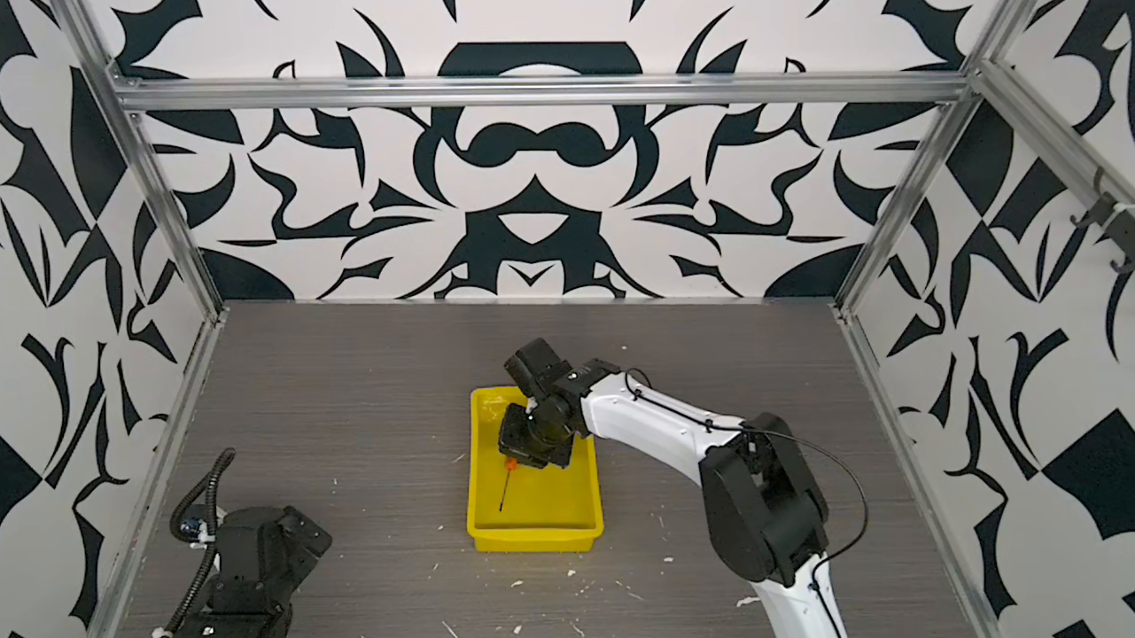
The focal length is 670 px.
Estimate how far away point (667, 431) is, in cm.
64.5
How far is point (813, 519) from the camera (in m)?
0.601
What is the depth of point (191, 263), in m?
1.177
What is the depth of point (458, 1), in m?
0.880
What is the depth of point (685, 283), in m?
1.249
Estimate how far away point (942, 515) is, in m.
1.020
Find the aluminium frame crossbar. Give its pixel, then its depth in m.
(936, 90), 0.965 m
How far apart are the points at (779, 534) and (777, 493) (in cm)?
4.1
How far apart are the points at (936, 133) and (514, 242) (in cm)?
66.4
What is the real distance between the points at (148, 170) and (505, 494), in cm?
73.4
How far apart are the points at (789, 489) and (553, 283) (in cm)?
72.0
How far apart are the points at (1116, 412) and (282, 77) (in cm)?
111.0
